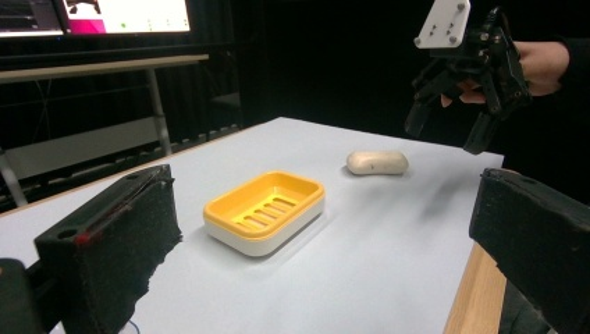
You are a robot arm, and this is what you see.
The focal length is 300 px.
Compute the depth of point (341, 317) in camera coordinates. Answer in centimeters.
~24.1 centimeters
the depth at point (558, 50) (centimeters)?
~32.0 centimeters
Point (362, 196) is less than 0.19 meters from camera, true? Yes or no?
no
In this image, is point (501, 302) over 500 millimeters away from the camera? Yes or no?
no
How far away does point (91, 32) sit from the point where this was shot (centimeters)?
~157.3 centimeters
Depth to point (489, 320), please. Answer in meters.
~0.237 meters
